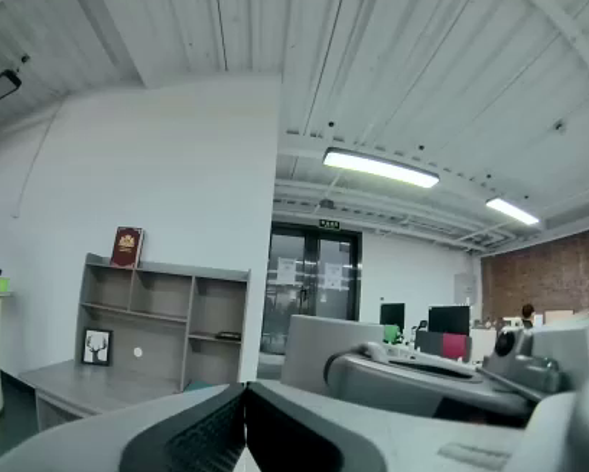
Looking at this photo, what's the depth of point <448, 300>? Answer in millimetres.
Approximately 3923 millimetres

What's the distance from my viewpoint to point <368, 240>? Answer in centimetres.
Approximately 395.4 centimetres

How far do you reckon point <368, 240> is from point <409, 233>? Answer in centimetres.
Approximately 74.5 centimetres

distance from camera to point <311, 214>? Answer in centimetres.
Approximately 348.3 centimetres

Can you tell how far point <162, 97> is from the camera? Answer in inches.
Approximately 53.4 inches

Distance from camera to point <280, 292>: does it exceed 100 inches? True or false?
True

